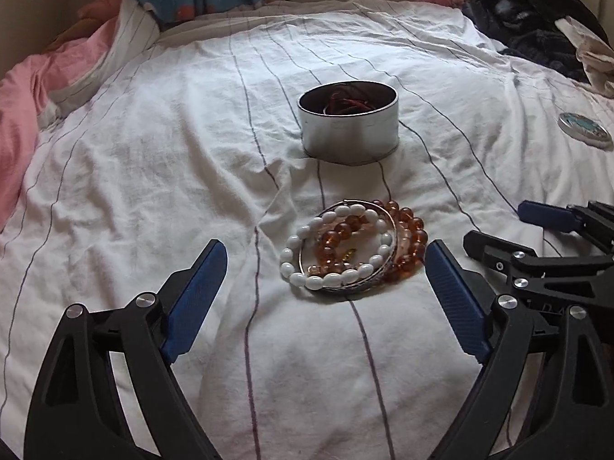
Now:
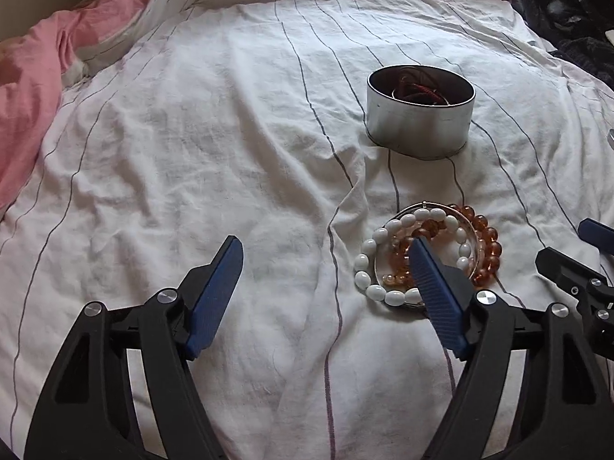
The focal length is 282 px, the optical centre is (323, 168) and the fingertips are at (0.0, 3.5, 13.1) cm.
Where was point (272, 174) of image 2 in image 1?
[213, 189]
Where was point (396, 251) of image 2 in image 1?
[319, 245]
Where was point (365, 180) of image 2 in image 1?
[290, 186]
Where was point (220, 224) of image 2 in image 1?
[169, 233]
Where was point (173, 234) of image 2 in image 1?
[134, 243]
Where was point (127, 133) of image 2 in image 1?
[96, 165]
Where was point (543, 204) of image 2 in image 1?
[479, 192]
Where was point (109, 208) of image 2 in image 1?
[83, 229]
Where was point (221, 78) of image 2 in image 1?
[175, 112]
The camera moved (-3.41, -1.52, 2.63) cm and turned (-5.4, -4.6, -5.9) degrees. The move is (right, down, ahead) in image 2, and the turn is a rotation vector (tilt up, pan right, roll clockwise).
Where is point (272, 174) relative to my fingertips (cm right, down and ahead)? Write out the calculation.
Same point in image 1: (213, 189)
Lens distortion: too large to triangulate
Estimated depth ≈ 18.4 cm
Right of the camera = (x − centre x) × depth / focal length = (272 − 323) × 18.4 / 282 = -3.3 cm
Down from the camera = (y − centre y) × depth / focal length = (174 − 168) × 18.4 / 282 = 0.4 cm
Offset = (right, down, depth) − fingertips = (-3.3, 0.4, 18.4) − (0.0, 3.5, 13.1) = (-3.3, -3.1, 5.3) cm
Between the fingers? no
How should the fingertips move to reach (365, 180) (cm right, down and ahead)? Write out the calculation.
Same point in image 1: (290, 186)
Lens distortion: small
Without the rotation = (290, 186) rotated by (5.4, 4.6, 5.9) degrees = (312, 157)
Shift in x = 312 − 365 = -53 px
Pixels from centre = 312 − 323 = -11 px
Depth = (focal length × move right − pixels from centre × move ahead) / shift = (282 × (-3.41) − (-11) × 2.63) / (-53) = (-961.62 − (-28.93)) / (-53) = -932.69 / (-53) = 17.6 cm
Right of the camera = (x − centre x) × depth / focal length = (365 − 323) × 17.6 / 282 = 2.6 cm
Down from the camera = (y − centre y) × depth / focal length = (180 − 168) × 17.6 / 282 = 0.7 cm
Offset = (right, down, depth) − fingertips = (2.6, 0.7, 17.6) − (0.0, 3.5, 13.1) = (2.6, -2.8, 4.5) cm
Between the fingers? no
